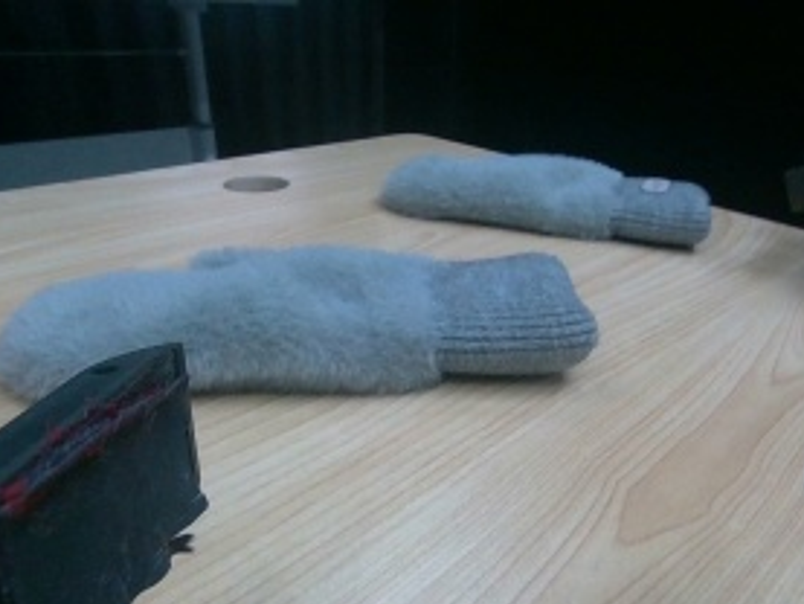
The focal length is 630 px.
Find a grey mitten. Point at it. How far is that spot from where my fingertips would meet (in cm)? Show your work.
Where the fingertips would meet: pixel (497, 390), depth: about 11.4 cm
Grey mitten: pixel (309, 317), depth: about 24.3 cm
Ahead = object depth - fingertip depth = 24.3 - 11.4 = 12.9 cm
Right of the fingertips: about -6.2 cm
Down from the fingertips: about -1.9 cm
Total distance = sqrt(ahead^2 + right^2 + down^2) = sqrt(12.9^2 + (-6.2)^2 + (-1.9)^2) = 14.4 cm
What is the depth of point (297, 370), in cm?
23.6
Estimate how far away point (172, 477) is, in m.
0.09
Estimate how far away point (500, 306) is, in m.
0.24
